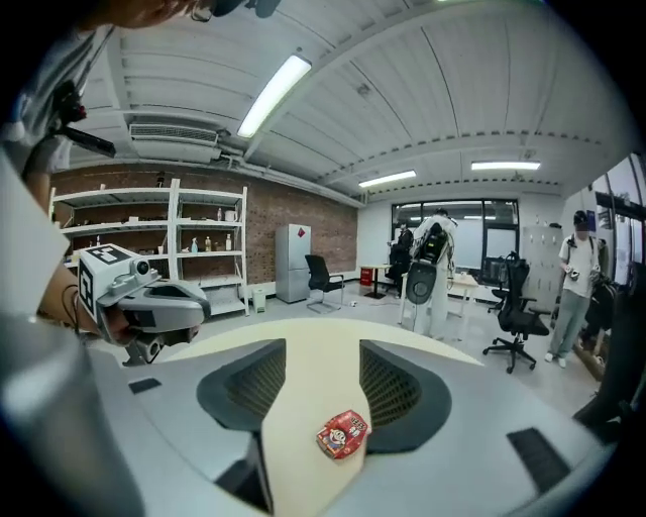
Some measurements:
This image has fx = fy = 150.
Estimate how far from the lens the spot at 218,166 is. [m]
Answer: 2.10m.
I'm wondering how far the spot at 224,314 is from the spot at 371,278. [m]
Answer: 3.82m.
Of the spot at 356,249 and the spot at 225,206, is the latter farther from the camera? True or false?
Answer: False.
